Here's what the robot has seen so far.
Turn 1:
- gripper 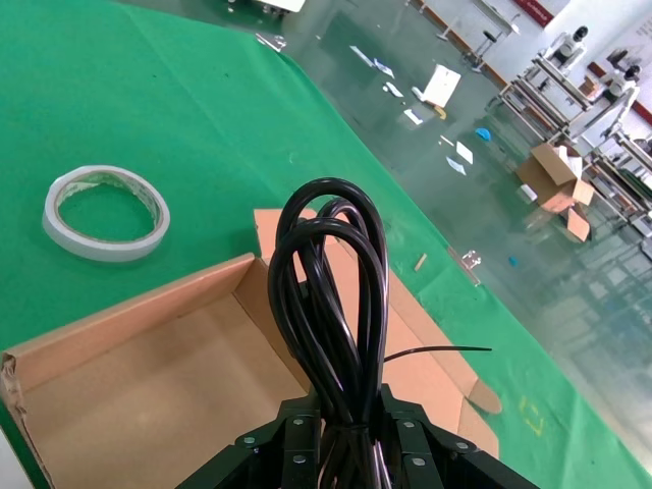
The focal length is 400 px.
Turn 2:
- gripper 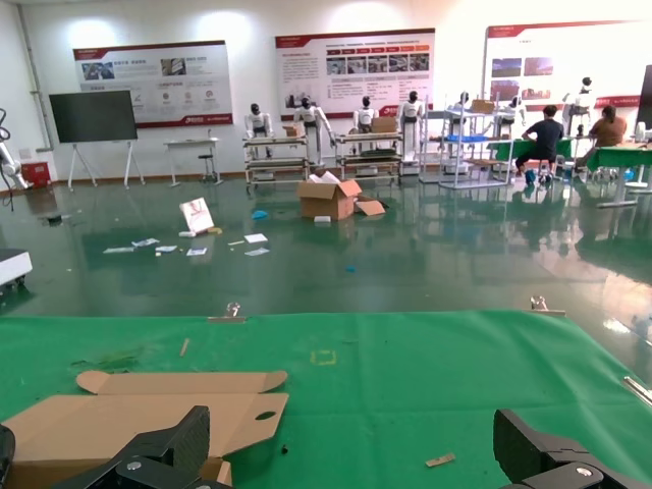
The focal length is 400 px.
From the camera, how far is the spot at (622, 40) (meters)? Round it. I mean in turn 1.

5.73m.

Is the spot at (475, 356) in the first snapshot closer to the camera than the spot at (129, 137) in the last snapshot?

Yes.

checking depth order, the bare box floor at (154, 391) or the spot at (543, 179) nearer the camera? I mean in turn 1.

The bare box floor at (154, 391).

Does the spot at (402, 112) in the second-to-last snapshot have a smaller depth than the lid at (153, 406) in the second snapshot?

No.

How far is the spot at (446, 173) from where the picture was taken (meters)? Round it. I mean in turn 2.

6.80m.

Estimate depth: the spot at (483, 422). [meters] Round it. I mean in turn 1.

0.42m.

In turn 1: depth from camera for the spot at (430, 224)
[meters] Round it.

0.66m.

